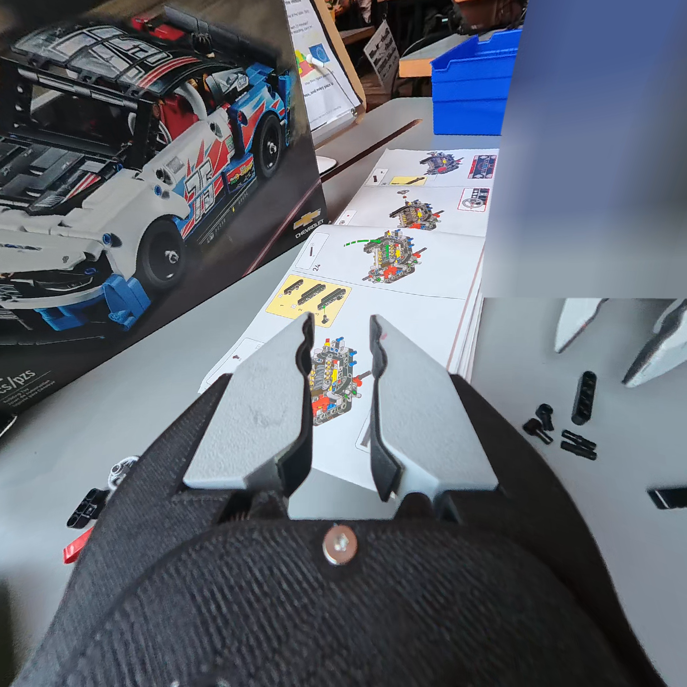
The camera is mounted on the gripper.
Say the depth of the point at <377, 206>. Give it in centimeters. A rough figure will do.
39
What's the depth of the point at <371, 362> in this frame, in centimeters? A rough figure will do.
23
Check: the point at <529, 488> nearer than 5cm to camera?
No.
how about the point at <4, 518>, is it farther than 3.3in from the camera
Yes.
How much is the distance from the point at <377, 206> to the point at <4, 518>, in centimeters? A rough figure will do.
46
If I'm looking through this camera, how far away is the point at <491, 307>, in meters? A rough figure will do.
0.25
